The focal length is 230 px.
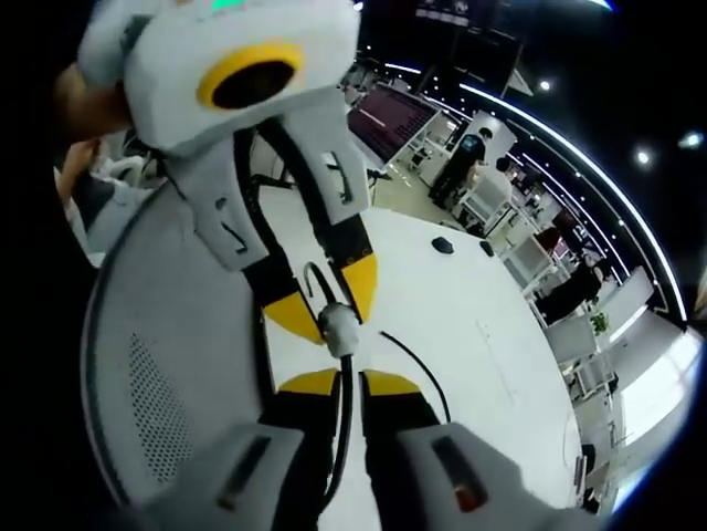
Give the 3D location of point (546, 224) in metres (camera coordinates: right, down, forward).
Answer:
(4.892, -1.105, 4.292)

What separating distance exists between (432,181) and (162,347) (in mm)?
4284

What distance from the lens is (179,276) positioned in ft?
1.008

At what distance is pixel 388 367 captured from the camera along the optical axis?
0.381 meters

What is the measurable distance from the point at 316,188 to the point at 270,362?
283mm

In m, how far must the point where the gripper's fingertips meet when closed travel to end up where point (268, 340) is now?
0.240

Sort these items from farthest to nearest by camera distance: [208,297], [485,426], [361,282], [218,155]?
[485,426] → [208,297] → [361,282] → [218,155]

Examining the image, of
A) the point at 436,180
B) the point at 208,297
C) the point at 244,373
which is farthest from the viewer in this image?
the point at 436,180

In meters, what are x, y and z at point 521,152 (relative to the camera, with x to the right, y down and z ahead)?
(4.445, -3.032, 4.339)

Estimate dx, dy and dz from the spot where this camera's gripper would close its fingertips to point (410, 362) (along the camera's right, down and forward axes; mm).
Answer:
(106, 118, 284)

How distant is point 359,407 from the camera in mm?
310

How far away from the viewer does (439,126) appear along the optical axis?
15.381ft

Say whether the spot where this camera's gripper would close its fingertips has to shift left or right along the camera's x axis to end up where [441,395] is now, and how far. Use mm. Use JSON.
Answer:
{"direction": "right", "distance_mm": 170}

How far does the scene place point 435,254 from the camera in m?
0.733

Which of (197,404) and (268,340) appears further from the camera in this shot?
(268,340)

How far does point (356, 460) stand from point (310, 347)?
0.630 ft

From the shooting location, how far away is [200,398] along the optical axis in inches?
8.51

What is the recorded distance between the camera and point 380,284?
51.6cm

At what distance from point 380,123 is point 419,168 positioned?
3.973m

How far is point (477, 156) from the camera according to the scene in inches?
108.19

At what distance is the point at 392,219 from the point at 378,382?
70.2cm

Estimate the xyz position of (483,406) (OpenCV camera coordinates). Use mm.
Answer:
(299, 317, 401)

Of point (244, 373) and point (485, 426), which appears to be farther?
point (485, 426)

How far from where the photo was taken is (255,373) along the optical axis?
0.282 m

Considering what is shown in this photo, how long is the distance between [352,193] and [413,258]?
0.578m

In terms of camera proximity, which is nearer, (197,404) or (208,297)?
(197,404)

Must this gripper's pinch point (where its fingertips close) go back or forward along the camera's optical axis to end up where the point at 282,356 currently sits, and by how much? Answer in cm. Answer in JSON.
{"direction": "forward", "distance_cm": 18.9}
